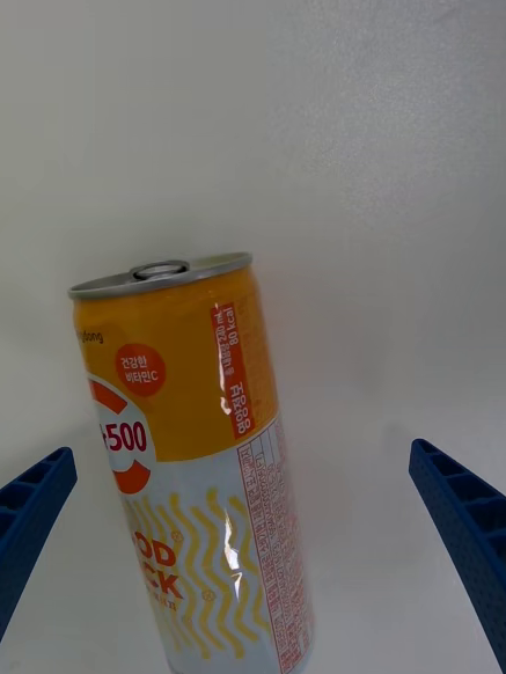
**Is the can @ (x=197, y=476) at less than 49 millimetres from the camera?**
Nope.

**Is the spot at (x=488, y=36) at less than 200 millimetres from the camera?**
Yep.

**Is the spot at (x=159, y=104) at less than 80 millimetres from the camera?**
Nope.

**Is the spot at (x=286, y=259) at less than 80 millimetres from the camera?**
Nope.

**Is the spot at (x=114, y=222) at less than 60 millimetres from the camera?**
Nope.

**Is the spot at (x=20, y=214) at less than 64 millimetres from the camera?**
Nope.

